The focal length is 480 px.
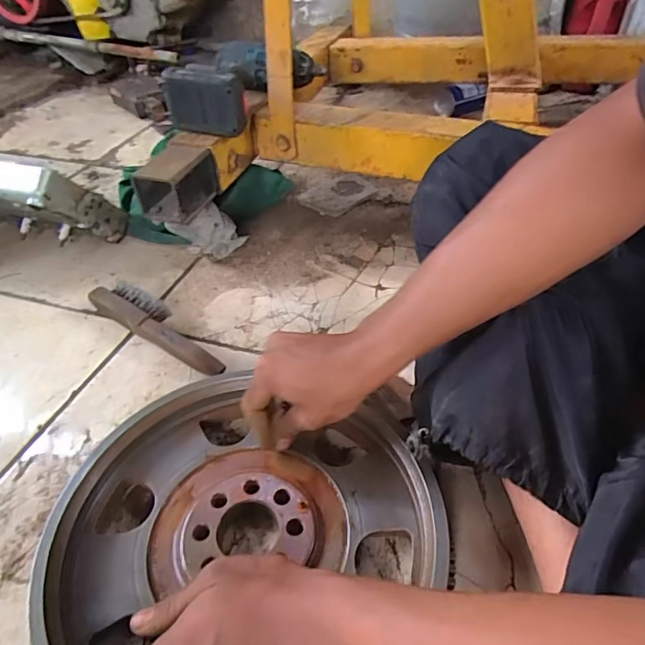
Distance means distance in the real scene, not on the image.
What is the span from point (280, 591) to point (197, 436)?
0.21 m

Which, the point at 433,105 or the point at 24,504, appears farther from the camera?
the point at 433,105

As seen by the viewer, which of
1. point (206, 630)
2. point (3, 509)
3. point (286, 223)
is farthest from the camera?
point (286, 223)

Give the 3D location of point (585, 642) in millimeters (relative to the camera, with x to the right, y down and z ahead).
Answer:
(93, 113, 171)

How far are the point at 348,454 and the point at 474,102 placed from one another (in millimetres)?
950

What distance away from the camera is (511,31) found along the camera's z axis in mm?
733

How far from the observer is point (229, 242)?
70.5cm

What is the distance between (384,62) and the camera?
3.281 ft

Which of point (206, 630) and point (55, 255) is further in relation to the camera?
point (55, 255)

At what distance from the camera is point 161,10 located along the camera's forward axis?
1.30m

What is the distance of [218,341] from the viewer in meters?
0.61

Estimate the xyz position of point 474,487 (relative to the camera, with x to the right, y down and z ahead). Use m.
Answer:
(0.139, 0.151, 0.441)

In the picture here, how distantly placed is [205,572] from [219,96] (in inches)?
21.78

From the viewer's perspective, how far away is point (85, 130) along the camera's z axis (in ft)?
3.72

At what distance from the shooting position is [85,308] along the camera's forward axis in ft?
2.17

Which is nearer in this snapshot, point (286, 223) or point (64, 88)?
point (286, 223)

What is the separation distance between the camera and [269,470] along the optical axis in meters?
0.44

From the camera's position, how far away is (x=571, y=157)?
1.030ft

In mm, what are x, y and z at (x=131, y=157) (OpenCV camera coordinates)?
(-407, -352, 1028)

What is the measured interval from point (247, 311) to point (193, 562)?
0.34m

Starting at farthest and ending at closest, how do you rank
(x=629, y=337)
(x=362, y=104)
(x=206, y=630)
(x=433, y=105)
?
(x=362, y=104) > (x=433, y=105) > (x=629, y=337) > (x=206, y=630)

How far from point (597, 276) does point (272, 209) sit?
22.63 inches

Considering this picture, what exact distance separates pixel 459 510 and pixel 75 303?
0.56 m
